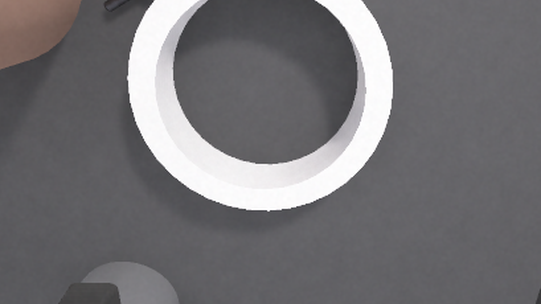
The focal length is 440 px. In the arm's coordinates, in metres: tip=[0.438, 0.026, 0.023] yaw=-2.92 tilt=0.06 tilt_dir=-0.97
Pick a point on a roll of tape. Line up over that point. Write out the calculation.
Roll of tape: pixel (210, 162)
Where the gripper would land: (315, 146)
Error right in the image: about -0.043 m
Error up in the image: about -0.002 m
Image right, in the arm's axes = (cos(yaw), sin(yaw)) = (cos(-2.92), sin(-2.92)) = (-0.976, -0.220)
Image up, in the arm's axes = (-sin(yaw), cos(yaw)) = (0.220, -0.976)
Move = error right * image right + error up * image up = -0.043 * (-0.976, -0.220) + (-0.002) * (0.220, -0.976) = (0.042, 0.011) m
Goal = tip + move = (0.438, 0.026) + (0.042, 0.011) = (0.480, 0.037) m
Length of the move = sqrt(0.042^2 + 0.011^2) = 0.043 m
Lined up to begin with (within 0.02 m)? 0.043 >= 0.02, so no
